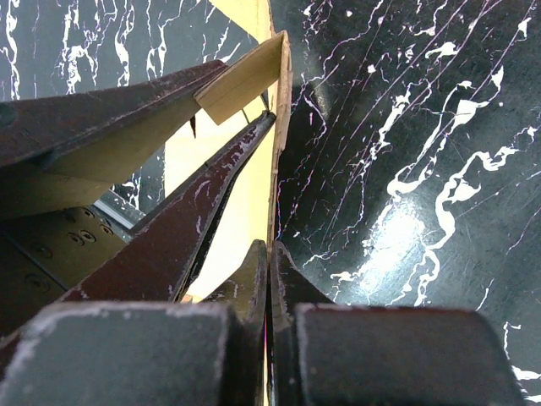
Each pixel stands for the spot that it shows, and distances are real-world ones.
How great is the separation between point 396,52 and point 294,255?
0.206m

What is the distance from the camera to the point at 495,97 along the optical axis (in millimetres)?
239

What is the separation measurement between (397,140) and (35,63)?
0.496 meters

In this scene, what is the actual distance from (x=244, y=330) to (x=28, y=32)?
58.3 centimetres

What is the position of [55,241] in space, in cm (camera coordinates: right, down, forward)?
(-6.8, 1.1, 10.1)

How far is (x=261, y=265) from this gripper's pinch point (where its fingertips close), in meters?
0.040

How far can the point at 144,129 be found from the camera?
0.369 ft

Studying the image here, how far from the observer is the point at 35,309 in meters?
0.077

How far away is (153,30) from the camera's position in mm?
358

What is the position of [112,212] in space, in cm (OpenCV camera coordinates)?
(-22.3, 0.8, 45.7)

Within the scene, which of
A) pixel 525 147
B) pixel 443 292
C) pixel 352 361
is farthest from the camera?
pixel 443 292

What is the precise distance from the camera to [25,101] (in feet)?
0.260

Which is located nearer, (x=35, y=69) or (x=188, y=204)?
(x=188, y=204)

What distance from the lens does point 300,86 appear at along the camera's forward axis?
0.301 metres

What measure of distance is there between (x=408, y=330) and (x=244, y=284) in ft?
0.212

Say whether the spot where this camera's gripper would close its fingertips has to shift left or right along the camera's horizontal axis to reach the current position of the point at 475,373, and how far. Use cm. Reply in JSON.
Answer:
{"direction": "right", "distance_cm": 2.0}

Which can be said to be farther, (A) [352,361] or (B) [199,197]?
(B) [199,197]

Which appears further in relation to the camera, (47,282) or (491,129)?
(491,129)

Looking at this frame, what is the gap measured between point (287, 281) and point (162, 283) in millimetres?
35

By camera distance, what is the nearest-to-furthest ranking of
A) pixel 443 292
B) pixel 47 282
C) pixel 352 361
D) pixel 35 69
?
pixel 352 361, pixel 47 282, pixel 443 292, pixel 35 69

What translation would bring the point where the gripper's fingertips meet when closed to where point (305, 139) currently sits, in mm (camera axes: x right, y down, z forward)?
(31, -82, 161)

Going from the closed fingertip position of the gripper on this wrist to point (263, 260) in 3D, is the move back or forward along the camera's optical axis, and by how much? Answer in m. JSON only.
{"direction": "back", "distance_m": 0.034}

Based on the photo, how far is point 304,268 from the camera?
1.122ft

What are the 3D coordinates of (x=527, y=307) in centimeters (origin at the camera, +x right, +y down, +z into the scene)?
(20.1, 8.0, 26.0)

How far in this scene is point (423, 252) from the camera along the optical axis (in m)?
0.286

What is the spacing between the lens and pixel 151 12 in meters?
0.354

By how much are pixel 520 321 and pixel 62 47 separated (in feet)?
1.915
